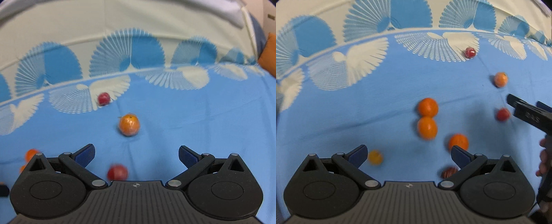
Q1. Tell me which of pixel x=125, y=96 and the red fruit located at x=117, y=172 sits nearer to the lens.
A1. red fruit located at x=117, y=172

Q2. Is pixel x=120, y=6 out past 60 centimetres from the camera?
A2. no

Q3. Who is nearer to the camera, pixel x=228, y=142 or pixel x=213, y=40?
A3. pixel x=228, y=142

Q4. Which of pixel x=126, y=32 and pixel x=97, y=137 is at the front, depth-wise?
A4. pixel x=97, y=137

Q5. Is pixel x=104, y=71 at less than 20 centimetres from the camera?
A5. no

